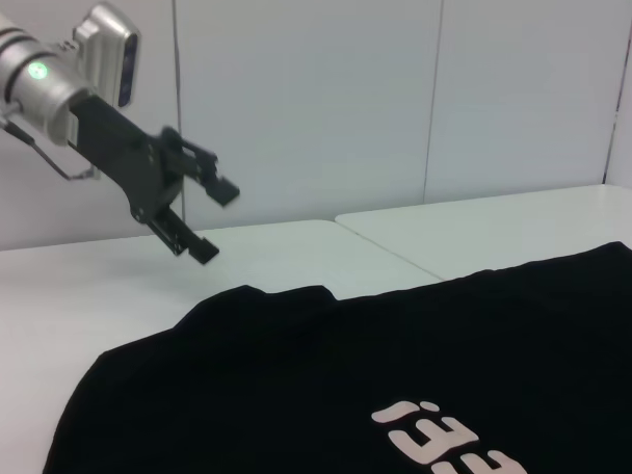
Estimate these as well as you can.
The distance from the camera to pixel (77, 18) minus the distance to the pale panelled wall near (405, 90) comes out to -0.22 m.
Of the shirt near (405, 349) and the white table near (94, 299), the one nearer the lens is the shirt.
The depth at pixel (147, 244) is 0.78 m.
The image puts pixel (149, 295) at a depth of 0.63 m.
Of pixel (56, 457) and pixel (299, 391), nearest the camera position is pixel (56, 457).
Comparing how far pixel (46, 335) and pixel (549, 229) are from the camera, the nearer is pixel (46, 335).
